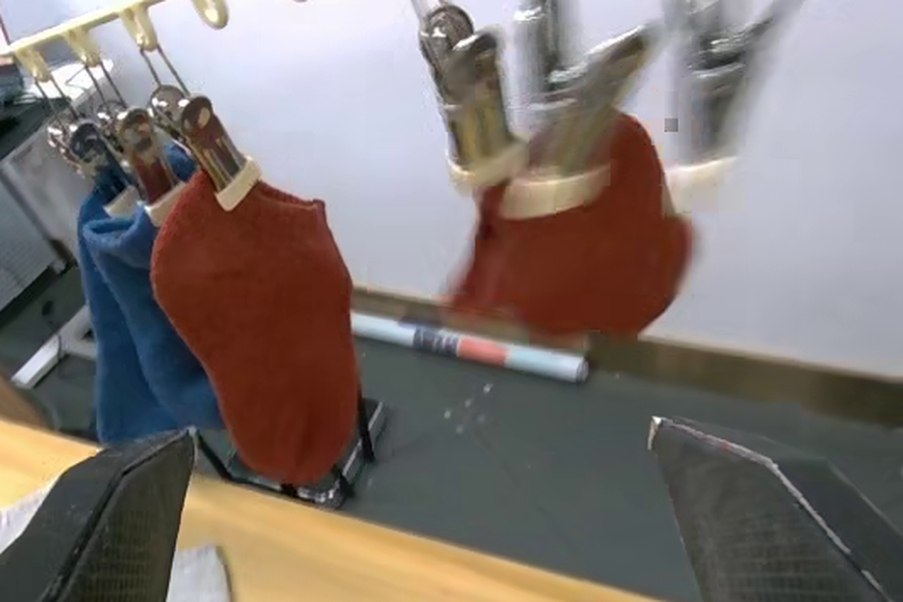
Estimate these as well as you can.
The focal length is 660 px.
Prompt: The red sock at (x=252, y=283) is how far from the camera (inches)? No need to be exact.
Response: Approximately 11 in

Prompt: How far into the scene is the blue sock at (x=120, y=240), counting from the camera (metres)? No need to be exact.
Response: Approximately 0.28 m

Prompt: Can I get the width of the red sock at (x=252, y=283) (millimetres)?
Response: Approximately 81 mm

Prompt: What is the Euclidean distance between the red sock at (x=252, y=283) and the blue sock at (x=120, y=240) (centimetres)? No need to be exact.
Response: Approximately 6 cm

